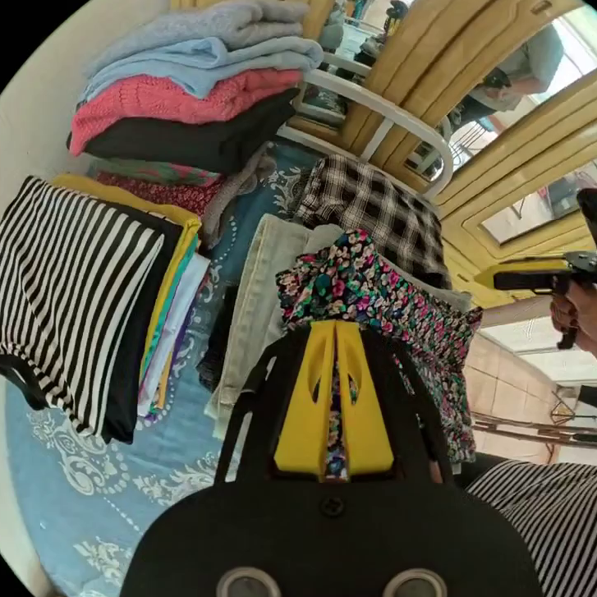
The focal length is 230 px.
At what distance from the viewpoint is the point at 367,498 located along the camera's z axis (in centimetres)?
4.0

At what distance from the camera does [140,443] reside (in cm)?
44.1

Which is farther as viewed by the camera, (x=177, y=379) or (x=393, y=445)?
(x=177, y=379)

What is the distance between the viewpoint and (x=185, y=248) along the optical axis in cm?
38.7

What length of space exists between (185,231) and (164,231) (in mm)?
38

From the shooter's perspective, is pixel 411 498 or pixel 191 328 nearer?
pixel 411 498

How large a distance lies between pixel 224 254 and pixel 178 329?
0.828 feet

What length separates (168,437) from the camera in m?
0.464

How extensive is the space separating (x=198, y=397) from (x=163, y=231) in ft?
1.256

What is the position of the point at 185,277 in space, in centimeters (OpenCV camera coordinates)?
(-24.9, -5.0, 48.5)

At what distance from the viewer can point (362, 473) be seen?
0.175 ft

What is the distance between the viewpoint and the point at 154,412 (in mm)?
475

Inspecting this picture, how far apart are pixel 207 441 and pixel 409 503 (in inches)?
23.40

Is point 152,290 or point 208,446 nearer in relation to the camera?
point 152,290

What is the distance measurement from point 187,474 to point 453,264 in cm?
154.5

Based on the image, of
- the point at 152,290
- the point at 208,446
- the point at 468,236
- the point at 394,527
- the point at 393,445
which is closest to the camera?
the point at 394,527

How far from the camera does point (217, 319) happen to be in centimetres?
59.0

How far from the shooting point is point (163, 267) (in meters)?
0.366

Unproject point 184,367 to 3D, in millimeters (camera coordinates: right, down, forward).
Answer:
(-295, 164, 536)

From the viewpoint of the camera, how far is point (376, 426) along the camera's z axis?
0.065m

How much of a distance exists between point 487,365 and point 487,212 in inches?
59.18

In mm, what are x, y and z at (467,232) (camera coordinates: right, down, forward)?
(846, -370, 959)

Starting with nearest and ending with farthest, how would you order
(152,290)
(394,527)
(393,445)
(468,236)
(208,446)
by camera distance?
(394,527)
(393,445)
(152,290)
(208,446)
(468,236)
